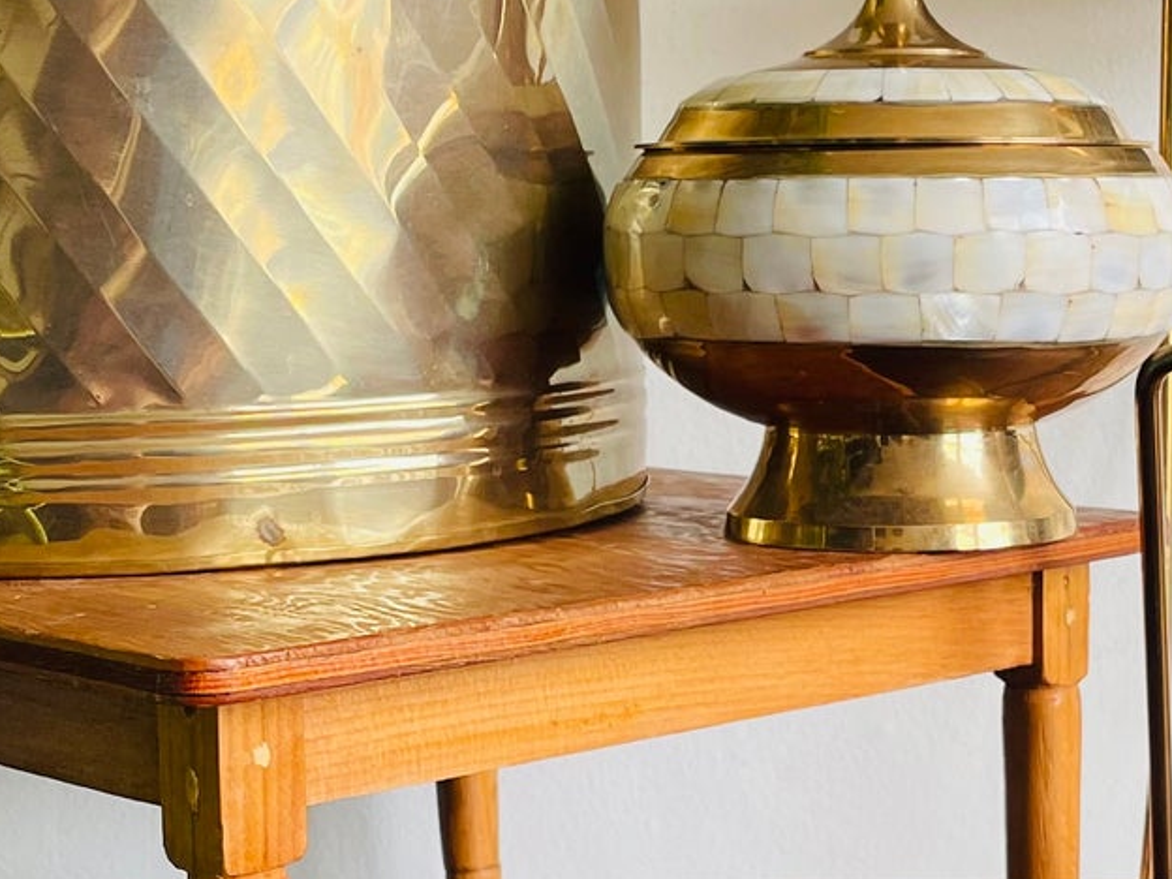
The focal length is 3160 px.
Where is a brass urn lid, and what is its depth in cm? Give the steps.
Pixel: (900, 87)
Endpoints: (686, 98), (1142, 149)
Size in pixels = sqrt((1142 - 686)^2 + (149 - 98)^2) = 459 px
Physical size ≈ 9.3 cm
Depth = focal length * physical size / size in pixels = 3160 * 9.3 / 459 = 64.0 cm
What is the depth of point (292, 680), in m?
0.539
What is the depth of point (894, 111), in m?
0.634
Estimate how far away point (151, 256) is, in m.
0.600
